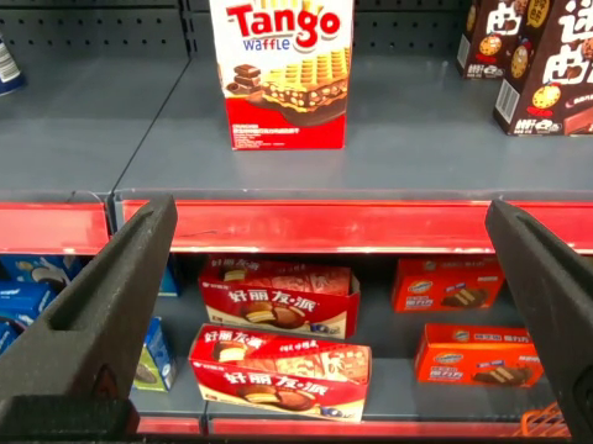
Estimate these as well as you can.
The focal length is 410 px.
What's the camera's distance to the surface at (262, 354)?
About 525 millimeters.

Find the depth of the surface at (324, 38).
About 284 millimeters.

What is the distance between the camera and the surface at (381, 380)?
About 606 millimeters.

